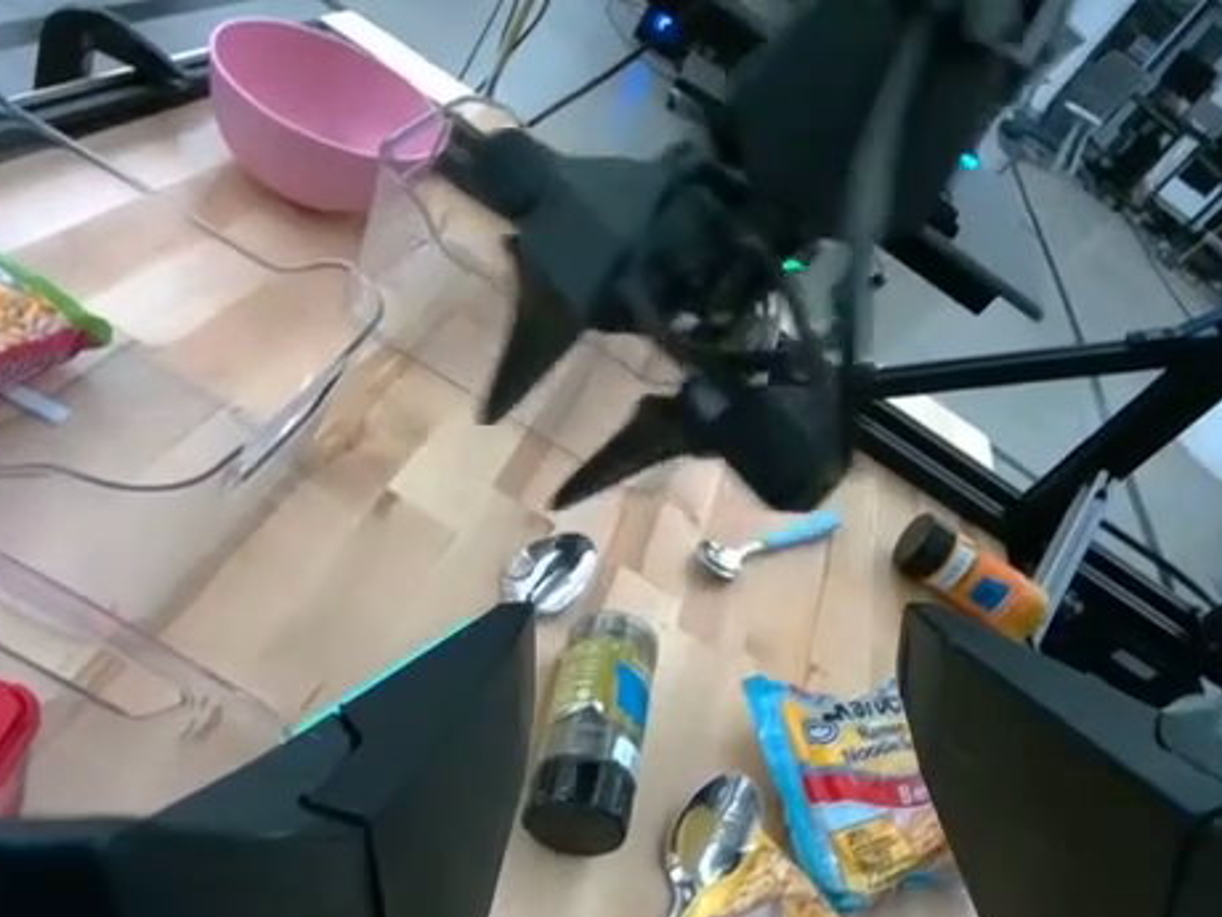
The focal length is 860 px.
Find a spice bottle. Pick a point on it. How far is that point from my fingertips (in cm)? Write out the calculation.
Where the fingertips would meet: pixel (727, 637), depth ≈ 11.0 cm
Spice bottle: pixel (577, 806), depth ≈ 33.8 cm
Forward = object depth - fingertip depth = 33.8 - 11.0 = 22.8 cm
Right of the fingertips ≈ -3.8 cm
Down from the fingertips ≈ 10.7 cm
Distance = sqrt(forward^2 + right^2 + down^2) = sqrt(22.8^2 + (-3.8)^2 + 10.7^2) = 25.5 cm
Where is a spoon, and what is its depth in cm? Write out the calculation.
Pixel: (713, 835)
Opposite edges: (672, 831), (726, 875)
Size in the image = sqrt((726 - 672)^2 + (875 - 831)^2) = 70 px
Physical size ≈ 3.1 cm
Depth = focal length * physical size / size in the image = 860 * 3.1 / 70 = 38.1 cm
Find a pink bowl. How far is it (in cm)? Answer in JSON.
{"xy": [312, 102], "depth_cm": 59.8}
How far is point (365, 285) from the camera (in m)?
0.549
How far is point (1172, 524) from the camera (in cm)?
340.9
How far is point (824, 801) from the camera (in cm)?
41.8
